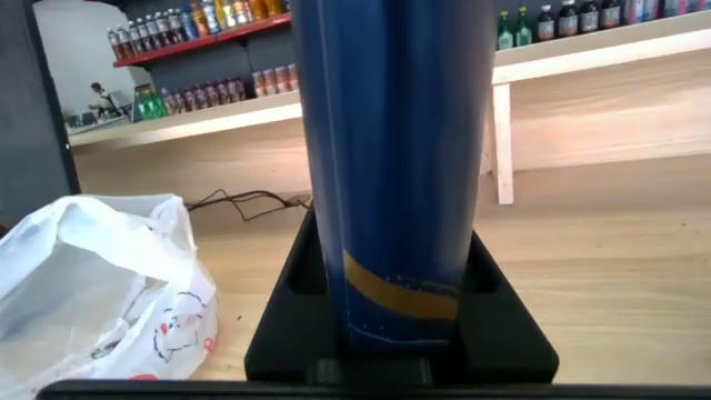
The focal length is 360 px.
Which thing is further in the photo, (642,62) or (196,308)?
(642,62)

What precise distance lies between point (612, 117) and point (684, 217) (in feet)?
0.53

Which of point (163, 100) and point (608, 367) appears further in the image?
point (163, 100)

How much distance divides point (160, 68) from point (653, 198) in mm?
2454

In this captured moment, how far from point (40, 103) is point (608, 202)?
69.7 centimetres

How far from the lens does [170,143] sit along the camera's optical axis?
68.3 centimetres

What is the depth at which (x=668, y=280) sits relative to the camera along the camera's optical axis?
0.31m

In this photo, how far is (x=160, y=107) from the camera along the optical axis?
226.7 centimetres

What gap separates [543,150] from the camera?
0.52 meters

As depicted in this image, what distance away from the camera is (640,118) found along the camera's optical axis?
46.6 cm

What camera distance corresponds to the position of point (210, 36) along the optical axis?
6.257ft

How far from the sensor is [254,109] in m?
0.55

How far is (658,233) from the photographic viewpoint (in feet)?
1.19

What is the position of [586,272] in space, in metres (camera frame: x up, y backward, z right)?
(-0.068, -0.339, 0.217)

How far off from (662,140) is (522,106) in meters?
0.18

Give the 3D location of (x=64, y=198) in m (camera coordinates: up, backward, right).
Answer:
(0.003, -0.398, -0.321)

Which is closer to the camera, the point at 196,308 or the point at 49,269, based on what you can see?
the point at 196,308

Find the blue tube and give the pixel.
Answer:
(391, 156)
